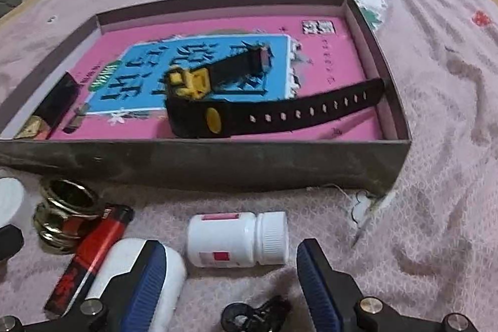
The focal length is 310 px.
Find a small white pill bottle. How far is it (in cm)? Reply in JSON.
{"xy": [221, 240], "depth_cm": 13.9}
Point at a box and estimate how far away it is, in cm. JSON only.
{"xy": [276, 161], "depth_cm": 14.6}
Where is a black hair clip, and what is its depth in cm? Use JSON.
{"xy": [251, 328], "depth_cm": 11.3}
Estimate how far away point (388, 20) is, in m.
0.29
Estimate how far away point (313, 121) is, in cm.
15.6
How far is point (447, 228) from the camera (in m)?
0.13
